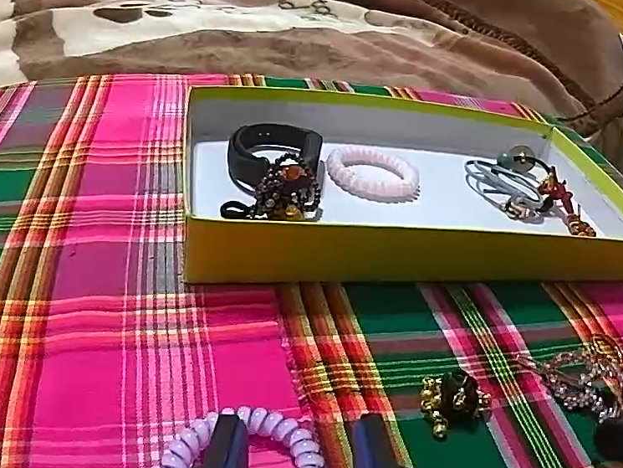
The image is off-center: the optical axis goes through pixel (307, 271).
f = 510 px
Query: Using the camera axes x forward, y left, z up, what are the x, y, z coordinates of the black-gold charm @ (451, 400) in mm?
Result: (182, -55, -39)
